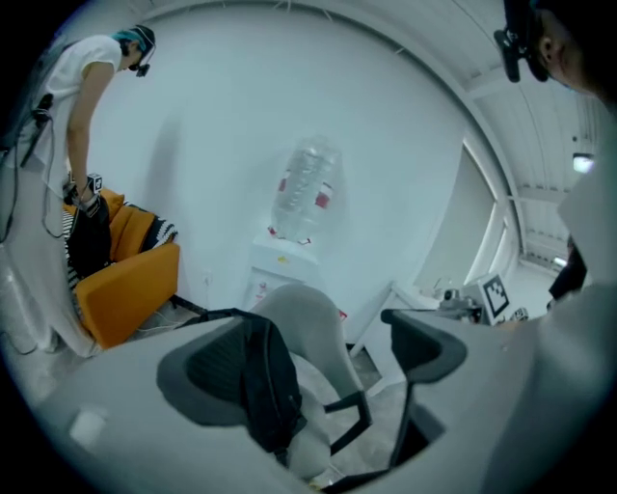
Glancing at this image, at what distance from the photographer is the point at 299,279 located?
24.51 inches

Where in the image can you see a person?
[79,141]

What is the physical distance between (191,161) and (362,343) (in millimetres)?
1936

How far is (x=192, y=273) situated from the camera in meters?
0.80

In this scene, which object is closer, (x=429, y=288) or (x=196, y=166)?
(x=196, y=166)

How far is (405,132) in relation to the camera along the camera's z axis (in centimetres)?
76.8

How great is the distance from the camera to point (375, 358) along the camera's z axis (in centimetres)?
102.6

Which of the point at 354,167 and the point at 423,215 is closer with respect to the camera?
the point at 354,167

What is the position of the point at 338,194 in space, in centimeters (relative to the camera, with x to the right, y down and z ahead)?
(15.2, -30.7, 83.0)

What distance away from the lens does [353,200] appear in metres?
0.85

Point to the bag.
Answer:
(265,387)

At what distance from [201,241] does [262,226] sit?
406 millimetres

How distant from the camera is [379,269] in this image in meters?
1.03

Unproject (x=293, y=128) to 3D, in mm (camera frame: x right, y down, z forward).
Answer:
(-112, -663, 688)

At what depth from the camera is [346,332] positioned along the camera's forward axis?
1.17 m

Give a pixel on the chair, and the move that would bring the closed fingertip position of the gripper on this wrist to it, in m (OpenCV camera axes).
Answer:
(313, 323), offset (-0.006, 0.223, 0.370)

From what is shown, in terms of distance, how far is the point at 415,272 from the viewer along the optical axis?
1115 mm

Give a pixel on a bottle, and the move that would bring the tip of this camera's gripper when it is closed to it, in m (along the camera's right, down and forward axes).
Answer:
(304, 194), offset (-0.045, -0.266, 0.468)

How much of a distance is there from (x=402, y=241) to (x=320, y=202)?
0.77 meters

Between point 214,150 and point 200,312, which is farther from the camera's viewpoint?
point 200,312

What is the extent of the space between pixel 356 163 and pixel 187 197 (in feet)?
3.40
